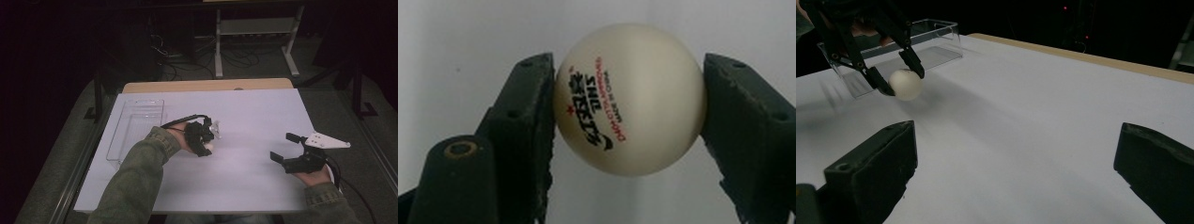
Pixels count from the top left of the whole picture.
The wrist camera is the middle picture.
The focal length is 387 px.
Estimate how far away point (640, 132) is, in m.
0.079
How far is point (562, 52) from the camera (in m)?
0.176
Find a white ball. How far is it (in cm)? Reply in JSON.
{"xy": [630, 98], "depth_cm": 7.9}
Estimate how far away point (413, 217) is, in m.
0.053
